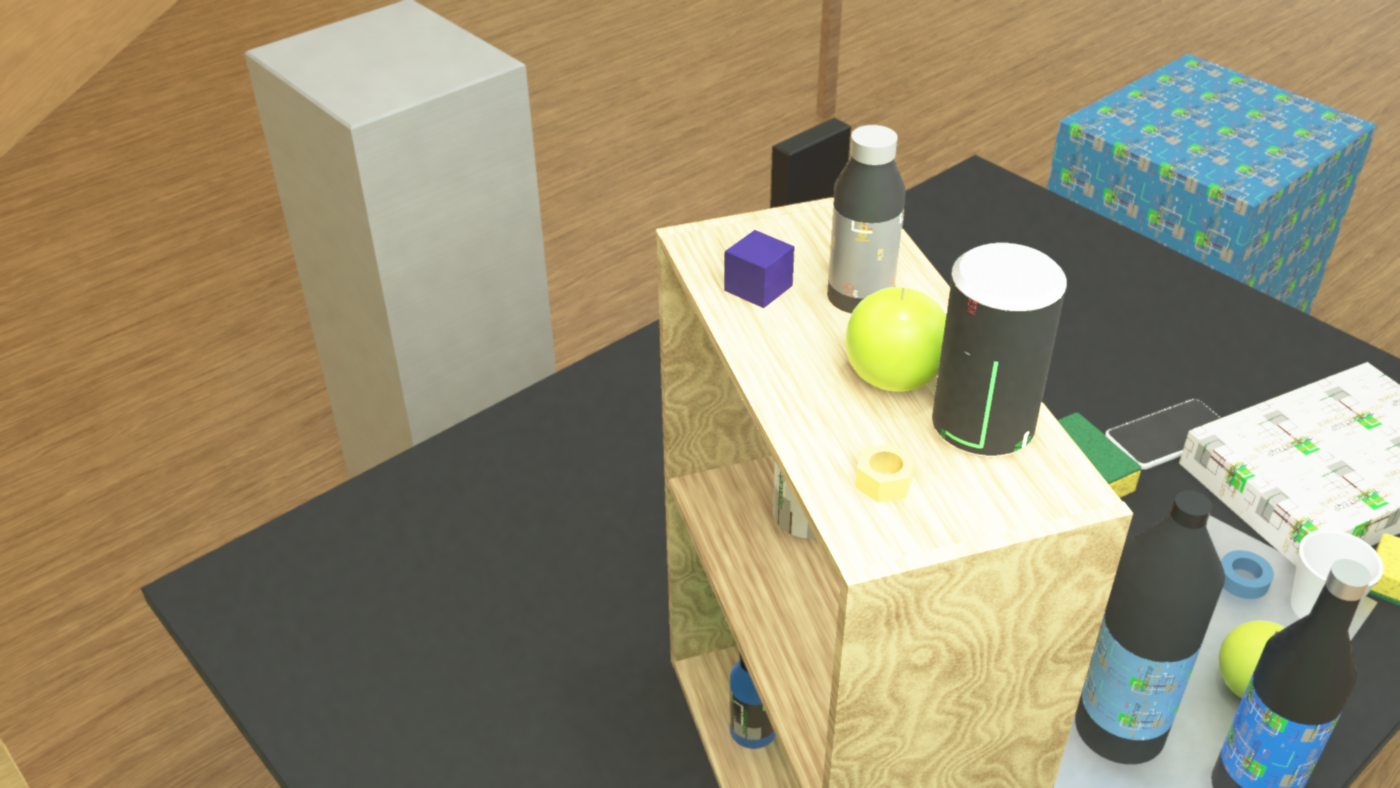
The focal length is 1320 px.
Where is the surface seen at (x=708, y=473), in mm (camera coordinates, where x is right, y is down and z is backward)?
(8, 72, -1197)

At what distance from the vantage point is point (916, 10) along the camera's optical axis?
14.591 ft

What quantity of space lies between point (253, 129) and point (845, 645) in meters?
3.49

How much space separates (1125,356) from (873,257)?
37.71 inches

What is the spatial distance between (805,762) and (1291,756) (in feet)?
1.59

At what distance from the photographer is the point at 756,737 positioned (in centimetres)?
126.5

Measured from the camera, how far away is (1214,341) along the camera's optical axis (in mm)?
1781

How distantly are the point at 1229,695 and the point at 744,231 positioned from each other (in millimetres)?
728

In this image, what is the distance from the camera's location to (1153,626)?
3.762 feet

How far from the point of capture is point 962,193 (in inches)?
81.76

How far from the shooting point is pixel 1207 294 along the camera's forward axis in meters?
1.86

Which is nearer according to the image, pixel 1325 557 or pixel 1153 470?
pixel 1325 557

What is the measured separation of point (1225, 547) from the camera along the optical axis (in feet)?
4.88

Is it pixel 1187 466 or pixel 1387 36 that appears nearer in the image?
pixel 1187 466

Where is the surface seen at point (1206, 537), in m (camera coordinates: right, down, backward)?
(0.429, 0.122, -1.116)

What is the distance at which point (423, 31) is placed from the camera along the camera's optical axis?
84.50 inches

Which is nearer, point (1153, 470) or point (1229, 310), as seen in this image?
point (1153, 470)
